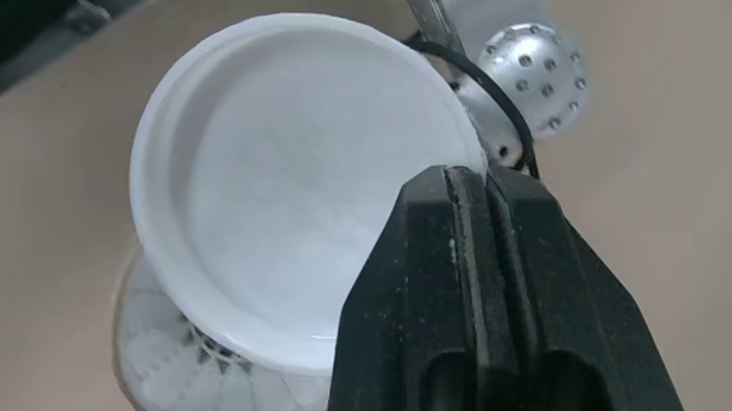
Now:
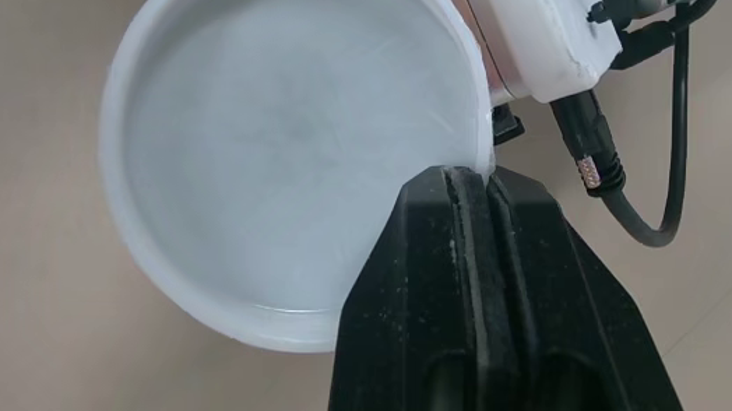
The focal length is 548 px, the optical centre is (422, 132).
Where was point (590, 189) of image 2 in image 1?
hidden
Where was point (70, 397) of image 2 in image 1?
out of view
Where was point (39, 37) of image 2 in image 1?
[29, 283]
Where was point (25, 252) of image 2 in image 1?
out of view
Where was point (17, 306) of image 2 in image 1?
out of view
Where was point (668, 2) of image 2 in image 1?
[501, 155]
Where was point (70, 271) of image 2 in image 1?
out of view
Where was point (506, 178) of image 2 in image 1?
on the gripper
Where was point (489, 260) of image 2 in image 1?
on the gripper
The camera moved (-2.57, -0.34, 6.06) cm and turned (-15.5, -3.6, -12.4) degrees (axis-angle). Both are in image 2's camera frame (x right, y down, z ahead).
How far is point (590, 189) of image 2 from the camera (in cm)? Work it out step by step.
In image 1: hidden, so can't triangulate
Depth: about 17.6 cm
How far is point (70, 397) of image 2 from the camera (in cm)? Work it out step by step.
In image 1: out of view, so can't triangulate
Depth: about 19.0 cm
